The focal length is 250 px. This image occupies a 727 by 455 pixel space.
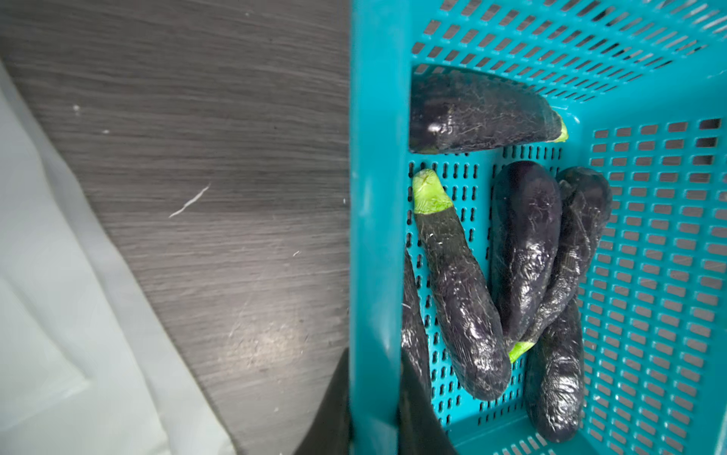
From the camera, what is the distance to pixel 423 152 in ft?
0.449

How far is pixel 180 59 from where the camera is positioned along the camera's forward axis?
0.123 m

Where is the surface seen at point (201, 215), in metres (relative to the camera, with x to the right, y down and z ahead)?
(-0.091, -0.002, 0.136)

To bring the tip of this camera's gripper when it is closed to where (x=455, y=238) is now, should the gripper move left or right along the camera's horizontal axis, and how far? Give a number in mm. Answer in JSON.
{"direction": "right", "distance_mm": 51}

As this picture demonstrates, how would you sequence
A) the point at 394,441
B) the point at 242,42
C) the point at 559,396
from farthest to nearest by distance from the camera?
the point at 559,396 → the point at 242,42 → the point at 394,441

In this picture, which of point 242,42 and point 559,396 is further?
point 559,396

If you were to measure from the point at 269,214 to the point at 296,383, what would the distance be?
0.355ft

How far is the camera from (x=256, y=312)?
0.154 metres

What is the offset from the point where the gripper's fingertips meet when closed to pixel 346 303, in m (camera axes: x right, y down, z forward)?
(-0.016, 0.003, 0.078)

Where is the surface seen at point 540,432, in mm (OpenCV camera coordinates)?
(135, 159, 202)

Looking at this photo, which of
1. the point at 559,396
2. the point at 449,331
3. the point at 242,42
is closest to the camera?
the point at 242,42

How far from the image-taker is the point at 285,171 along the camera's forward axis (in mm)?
147

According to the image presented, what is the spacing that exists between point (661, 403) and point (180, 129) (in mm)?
340

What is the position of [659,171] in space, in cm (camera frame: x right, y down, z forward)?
(19.0, -2.9, 16.7)

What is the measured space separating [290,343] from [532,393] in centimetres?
19.4

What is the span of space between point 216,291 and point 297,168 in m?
0.080

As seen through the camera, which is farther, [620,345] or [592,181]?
[620,345]

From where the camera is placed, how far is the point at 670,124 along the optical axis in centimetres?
16.3

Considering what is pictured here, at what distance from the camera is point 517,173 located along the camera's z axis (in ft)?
0.531

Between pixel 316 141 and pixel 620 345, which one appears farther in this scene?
pixel 620 345

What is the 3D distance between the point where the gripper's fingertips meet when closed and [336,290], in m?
0.078

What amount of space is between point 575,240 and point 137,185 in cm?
26.0

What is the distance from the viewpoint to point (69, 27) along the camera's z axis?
10.9 centimetres

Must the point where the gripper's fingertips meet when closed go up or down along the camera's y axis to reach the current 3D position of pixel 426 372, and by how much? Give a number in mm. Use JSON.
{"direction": "down", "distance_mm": 33}

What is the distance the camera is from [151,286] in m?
0.132

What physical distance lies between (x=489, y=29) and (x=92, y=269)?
0.211 metres

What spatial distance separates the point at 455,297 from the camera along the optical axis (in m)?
0.152
